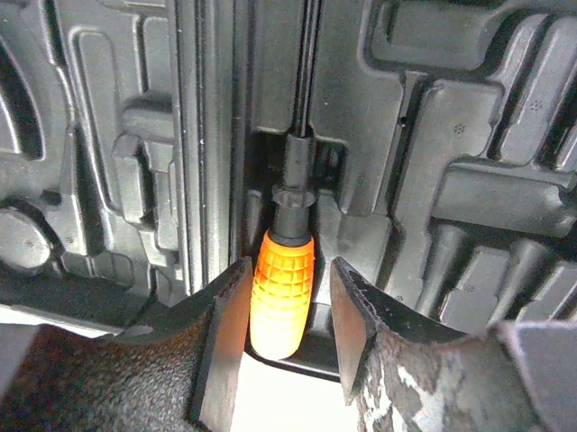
depth from camera for pixel (470, 124)
Report lengths in m. Reply in plain English.
Somewhere near 0.113 metres.

What's the distance from my viewpoint to pixel (165, 298)? Report lengths in m. Reply in plain English.
The depth is 0.195 metres.

what is the distance from camera to pixel (436, 217) minus the distance to pixel (373, 334)
Report lengths in m. Reply in plain English.
About 0.072 metres further away.

What's the distance from my viewpoint to pixel (562, 274)? Report lengths in m. Reply in plain English.
0.131 metres or so.

Along the viewing direction, how far away is pixel (160, 87)? Report lengths in m. Reply in plain English.
About 0.139 metres.

Tell me the distance from the camera to pixel (444, 155). Report lengths in m. Reply in plain English.
Estimated at 0.118 metres.

